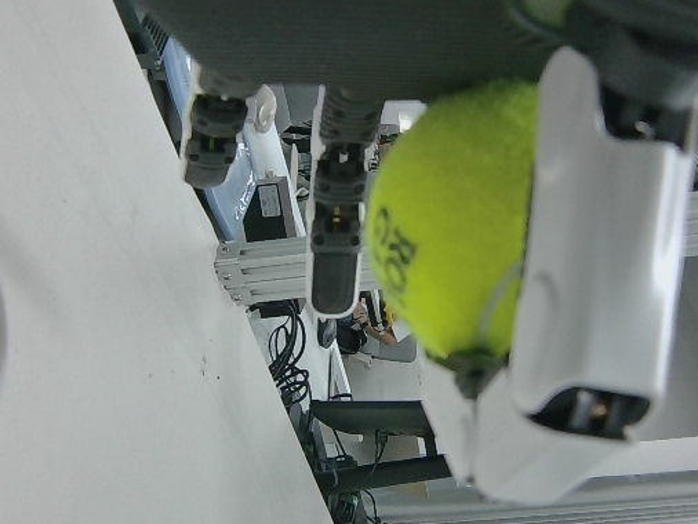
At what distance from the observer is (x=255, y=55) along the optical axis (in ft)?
0.32

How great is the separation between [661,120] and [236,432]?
26.24 inches

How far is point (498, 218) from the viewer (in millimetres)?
102

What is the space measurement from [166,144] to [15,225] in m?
0.24

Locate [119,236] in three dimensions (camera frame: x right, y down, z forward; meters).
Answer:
(-0.169, -0.019, 0.479)

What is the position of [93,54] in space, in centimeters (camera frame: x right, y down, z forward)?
(-18.5, -15.0, 46.9)

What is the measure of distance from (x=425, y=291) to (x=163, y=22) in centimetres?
5.8

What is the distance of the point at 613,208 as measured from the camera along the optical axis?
0.07 meters

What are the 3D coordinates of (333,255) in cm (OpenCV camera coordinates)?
(-0.5, -0.2, 21.7)

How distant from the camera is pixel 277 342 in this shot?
1.07m

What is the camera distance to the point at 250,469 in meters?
0.72

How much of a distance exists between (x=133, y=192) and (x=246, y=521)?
15.13 inches

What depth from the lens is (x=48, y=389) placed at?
375 millimetres

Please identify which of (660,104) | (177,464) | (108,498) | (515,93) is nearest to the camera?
(660,104)

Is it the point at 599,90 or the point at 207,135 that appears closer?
the point at 599,90

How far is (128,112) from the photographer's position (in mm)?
517

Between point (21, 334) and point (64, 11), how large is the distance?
0.22 meters

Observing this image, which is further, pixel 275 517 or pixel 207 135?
pixel 275 517

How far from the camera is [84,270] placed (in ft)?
1.40

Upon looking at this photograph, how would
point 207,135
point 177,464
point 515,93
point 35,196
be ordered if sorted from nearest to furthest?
point 515,93 < point 207,135 < point 35,196 < point 177,464

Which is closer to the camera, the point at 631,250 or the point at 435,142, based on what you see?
the point at 631,250

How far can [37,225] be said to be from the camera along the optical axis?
382mm

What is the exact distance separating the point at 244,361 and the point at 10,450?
40.9cm
